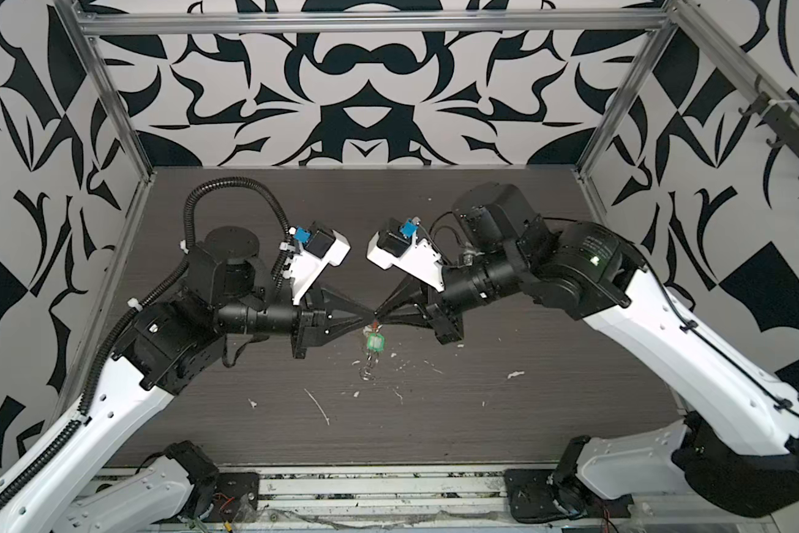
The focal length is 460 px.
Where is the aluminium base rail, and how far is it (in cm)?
(292, 496), 76.3 cm
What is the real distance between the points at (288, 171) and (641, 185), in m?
0.847
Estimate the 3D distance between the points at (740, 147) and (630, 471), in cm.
59.4
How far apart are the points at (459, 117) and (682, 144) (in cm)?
47.0
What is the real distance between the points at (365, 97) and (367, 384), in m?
0.649
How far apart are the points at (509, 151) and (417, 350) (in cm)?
62.4
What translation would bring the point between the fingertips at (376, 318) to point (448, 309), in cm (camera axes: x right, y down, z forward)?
7.6, -2.4, -6.2
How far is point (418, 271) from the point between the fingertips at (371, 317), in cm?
10.5
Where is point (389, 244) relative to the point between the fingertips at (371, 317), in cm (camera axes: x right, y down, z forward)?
1.4, -9.6, -8.3
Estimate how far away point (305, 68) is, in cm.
106.5
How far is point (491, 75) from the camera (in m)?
1.075
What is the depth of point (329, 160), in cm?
126.3
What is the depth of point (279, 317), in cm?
52.6
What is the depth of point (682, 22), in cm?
89.3
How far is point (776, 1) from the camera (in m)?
0.728
